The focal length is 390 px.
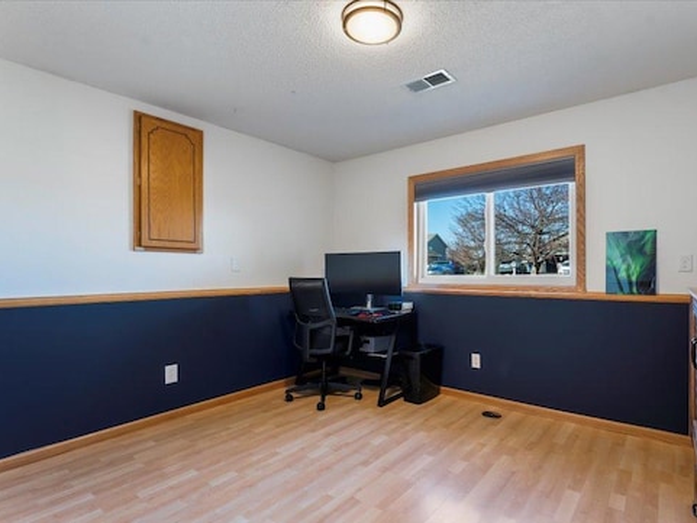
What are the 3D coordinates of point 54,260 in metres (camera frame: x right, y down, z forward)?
(-1.81, -0.01, 2.63)

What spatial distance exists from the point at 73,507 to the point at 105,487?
0.17 meters

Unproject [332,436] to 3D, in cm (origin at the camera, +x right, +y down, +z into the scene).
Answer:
(-9, 117, 262)

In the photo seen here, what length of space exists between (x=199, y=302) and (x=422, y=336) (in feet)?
6.38

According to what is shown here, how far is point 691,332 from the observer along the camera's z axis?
1845mm

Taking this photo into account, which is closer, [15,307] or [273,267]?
[15,307]

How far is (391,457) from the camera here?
7.56ft

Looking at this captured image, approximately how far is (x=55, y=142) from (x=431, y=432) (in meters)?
3.07

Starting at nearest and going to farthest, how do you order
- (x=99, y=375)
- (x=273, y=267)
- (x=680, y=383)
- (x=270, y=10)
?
1. (x=270, y=10)
2. (x=680, y=383)
3. (x=99, y=375)
4. (x=273, y=267)

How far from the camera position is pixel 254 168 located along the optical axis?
373 centimetres

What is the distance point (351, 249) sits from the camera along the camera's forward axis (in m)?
4.26

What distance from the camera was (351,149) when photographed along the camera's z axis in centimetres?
398

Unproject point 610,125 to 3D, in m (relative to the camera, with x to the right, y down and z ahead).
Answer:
(1.87, -0.97, 2.58)

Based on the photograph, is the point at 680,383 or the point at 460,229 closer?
the point at 680,383

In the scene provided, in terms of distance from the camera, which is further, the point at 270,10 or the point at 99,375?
the point at 99,375

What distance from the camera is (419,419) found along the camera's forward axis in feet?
9.42

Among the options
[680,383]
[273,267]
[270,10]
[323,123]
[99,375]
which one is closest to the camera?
[270,10]

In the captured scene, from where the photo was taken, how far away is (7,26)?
7.00 ft

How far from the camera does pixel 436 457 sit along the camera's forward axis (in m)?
2.28

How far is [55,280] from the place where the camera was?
2631 millimetres

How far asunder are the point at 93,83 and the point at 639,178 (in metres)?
3.69

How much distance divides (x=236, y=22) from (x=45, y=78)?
4.80 ft

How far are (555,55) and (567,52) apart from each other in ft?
0.20
